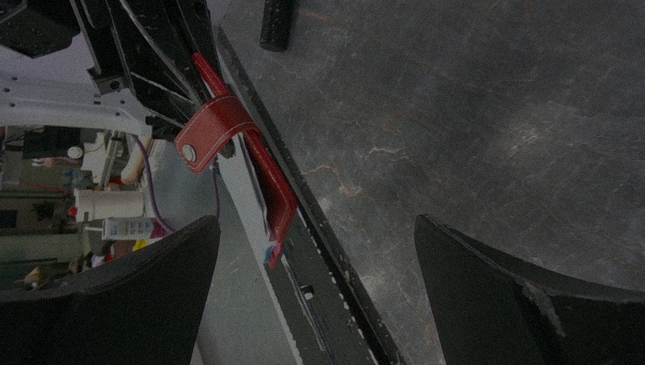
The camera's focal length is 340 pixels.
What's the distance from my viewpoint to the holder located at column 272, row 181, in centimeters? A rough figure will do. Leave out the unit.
16
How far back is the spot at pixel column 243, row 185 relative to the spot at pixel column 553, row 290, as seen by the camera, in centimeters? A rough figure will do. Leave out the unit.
11
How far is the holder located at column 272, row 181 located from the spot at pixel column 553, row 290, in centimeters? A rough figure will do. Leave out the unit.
12
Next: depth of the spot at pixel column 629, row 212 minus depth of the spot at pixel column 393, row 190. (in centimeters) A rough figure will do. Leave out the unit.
-13
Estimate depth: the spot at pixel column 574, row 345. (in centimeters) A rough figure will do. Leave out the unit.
6
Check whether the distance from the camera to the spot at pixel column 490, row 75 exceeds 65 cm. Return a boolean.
False
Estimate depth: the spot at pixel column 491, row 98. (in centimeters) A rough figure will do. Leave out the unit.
28
